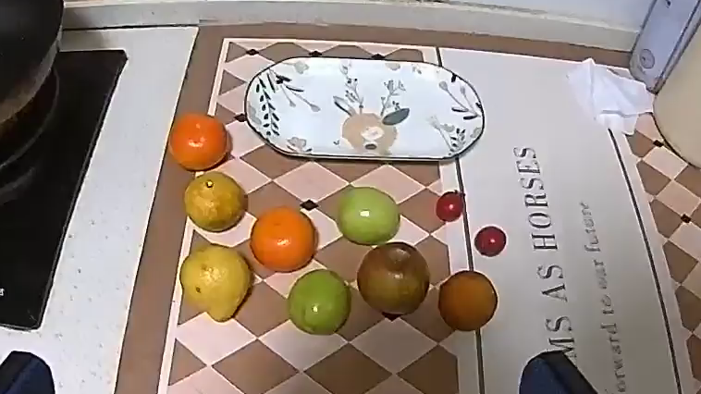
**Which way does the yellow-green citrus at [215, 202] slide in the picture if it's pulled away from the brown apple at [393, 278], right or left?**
Left

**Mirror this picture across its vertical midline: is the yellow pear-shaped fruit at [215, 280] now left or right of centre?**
Right

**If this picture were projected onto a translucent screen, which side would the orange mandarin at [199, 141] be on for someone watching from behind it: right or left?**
Right

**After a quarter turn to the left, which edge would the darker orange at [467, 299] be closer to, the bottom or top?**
Top

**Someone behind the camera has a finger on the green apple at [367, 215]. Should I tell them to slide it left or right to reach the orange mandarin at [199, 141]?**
Left

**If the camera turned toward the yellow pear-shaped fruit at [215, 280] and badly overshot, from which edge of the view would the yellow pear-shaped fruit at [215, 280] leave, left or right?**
Right

